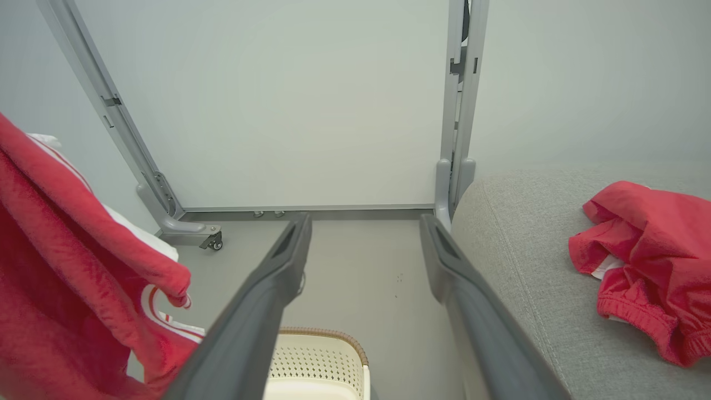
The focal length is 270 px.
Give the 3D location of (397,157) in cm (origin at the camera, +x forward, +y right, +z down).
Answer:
(81.1, 12.6, -12.2)

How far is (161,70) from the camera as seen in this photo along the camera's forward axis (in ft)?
2.466

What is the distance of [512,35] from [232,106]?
743 millimetres

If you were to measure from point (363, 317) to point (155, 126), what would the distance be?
858 mm

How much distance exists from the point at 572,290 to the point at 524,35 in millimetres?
585

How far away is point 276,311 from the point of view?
0.076 meters

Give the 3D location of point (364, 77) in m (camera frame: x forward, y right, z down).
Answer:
(0.702, 0.025, -0.312)

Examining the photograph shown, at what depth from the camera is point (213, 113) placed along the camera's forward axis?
0.807 m

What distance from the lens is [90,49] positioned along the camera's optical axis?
0.727 meters

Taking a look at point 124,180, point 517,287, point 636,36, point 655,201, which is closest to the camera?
point 655,201

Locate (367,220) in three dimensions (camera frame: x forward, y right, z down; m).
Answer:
(0.966, 0.044, 0.078)

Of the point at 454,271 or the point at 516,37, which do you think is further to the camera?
the point at 516,37

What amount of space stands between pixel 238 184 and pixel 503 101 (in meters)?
0.840

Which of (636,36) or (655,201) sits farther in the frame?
(636,36)

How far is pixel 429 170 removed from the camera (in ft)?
2.693

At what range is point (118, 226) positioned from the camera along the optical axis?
6.20 inches

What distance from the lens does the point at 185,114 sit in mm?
819

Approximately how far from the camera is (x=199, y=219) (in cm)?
107.6

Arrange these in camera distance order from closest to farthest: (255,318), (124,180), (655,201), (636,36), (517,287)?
1. (255,318)
2. (655,201)
3. (517,287)
4. (636,36)
5. (124,180)

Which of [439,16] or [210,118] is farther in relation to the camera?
[210,118]

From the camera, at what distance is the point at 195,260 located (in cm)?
90.3

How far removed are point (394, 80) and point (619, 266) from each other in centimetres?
59.0

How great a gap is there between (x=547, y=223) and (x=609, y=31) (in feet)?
1.778
